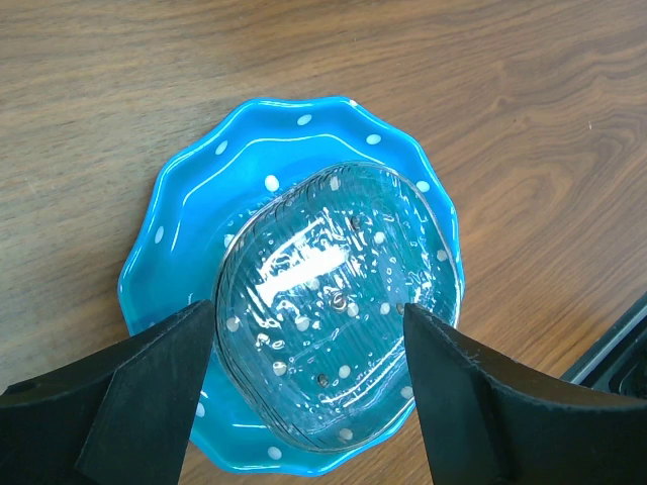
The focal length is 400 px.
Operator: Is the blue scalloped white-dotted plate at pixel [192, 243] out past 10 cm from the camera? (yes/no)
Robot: yes
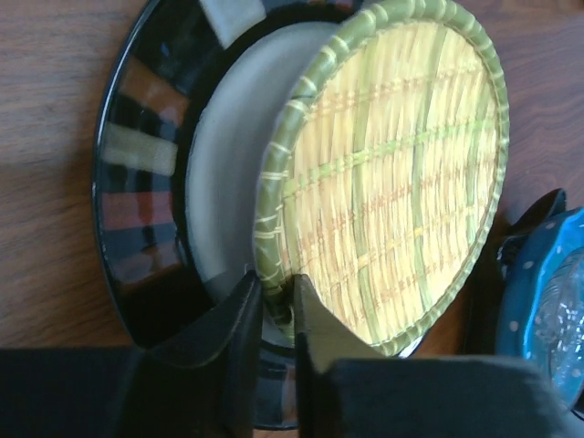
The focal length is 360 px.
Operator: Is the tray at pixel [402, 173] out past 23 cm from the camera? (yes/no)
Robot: no
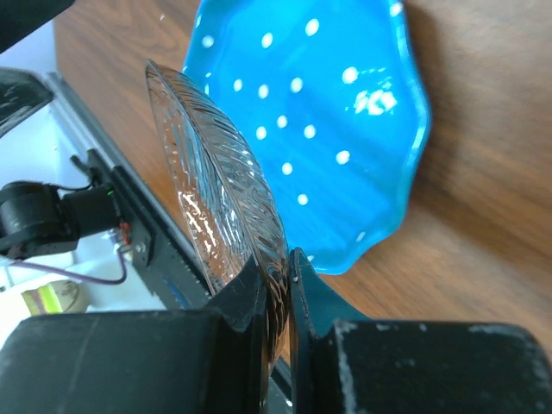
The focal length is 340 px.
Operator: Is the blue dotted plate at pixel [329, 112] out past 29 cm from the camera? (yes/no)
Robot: no
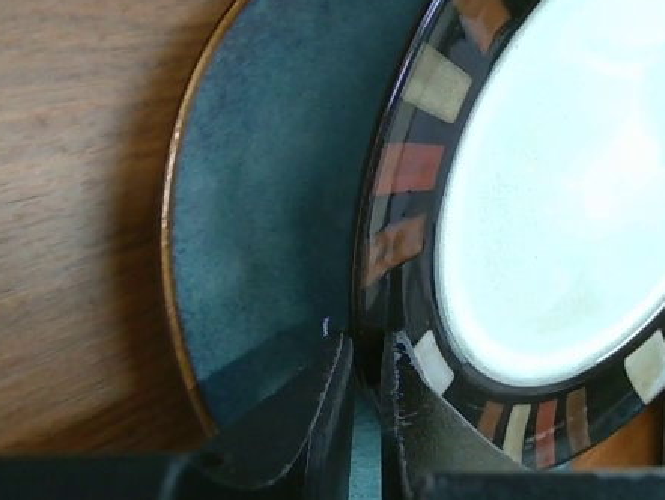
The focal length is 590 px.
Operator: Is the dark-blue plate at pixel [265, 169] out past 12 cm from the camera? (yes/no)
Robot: yes
